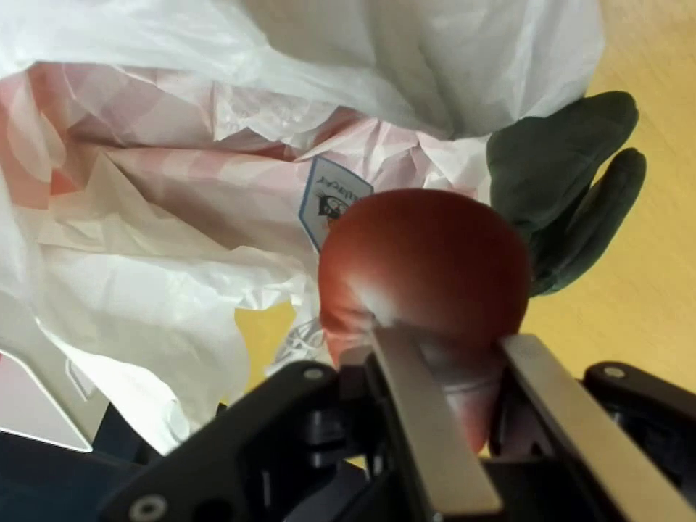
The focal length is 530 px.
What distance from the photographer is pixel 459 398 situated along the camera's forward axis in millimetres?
131

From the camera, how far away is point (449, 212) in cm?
13.6

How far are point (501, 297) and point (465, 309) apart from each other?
0.033 feet

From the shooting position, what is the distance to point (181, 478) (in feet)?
0.268

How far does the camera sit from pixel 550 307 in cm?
46.8

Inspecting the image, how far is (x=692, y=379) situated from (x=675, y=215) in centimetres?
22.5

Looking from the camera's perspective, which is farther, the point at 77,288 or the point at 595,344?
the point at 595,344

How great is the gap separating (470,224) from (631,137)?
0.790ft

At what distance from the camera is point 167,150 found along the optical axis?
0.341 m

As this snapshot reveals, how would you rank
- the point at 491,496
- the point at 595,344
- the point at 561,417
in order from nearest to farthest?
the point at 491,496, the point at 561,417, the point at 595,344

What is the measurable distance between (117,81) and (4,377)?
0.504 metres

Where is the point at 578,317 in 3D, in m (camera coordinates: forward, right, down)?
(0.471, 0.201, 0.049)

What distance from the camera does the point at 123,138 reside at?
0.345 meters

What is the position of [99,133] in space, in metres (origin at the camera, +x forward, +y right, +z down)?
(0.347, -0.164, -0.084)

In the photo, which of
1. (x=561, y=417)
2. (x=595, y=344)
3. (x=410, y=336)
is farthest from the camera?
(x=595, y=344)

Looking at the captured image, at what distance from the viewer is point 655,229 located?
37.5cm

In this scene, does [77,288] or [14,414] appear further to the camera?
[14,414]

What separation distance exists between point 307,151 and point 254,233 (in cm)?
7.1

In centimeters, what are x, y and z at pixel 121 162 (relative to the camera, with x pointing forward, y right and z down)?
(35.5, -15.3, -6.7)

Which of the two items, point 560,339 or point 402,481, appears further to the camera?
point 560,339

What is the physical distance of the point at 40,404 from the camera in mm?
629

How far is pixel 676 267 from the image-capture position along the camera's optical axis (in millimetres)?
400

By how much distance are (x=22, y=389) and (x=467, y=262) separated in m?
0.681
